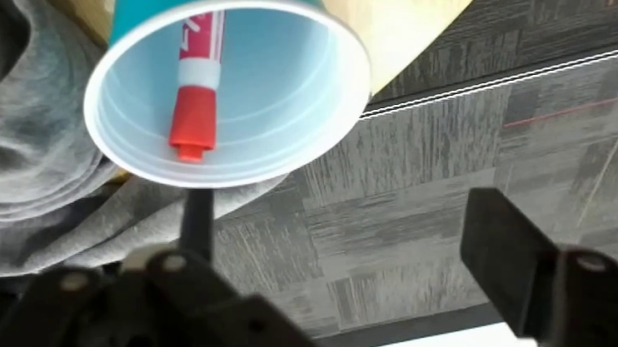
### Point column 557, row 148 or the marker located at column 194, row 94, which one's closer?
marker located at column 194, row 94

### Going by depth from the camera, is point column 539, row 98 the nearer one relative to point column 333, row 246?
yes

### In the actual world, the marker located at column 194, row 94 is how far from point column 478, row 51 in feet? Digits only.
4.5

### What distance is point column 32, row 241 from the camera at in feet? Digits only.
1.4

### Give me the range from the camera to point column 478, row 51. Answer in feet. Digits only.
4.9

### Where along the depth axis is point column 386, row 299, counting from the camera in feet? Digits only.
9.3

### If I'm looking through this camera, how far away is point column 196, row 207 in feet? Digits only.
0.5

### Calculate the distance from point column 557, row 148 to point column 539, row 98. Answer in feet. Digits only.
1.0

